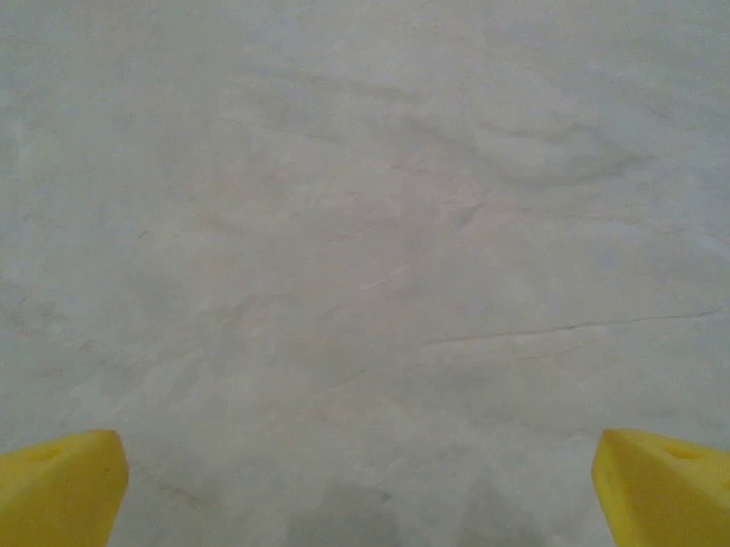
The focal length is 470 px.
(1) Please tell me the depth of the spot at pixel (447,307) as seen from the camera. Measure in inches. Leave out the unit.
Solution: 6.1
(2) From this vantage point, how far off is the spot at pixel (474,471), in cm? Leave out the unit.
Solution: 13.1
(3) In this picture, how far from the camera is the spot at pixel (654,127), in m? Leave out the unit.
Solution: 0.200
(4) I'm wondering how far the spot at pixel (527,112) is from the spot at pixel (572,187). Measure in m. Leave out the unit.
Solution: 0.042
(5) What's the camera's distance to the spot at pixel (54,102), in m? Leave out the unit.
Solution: 0.192
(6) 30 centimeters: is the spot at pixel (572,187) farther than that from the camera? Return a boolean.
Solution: false
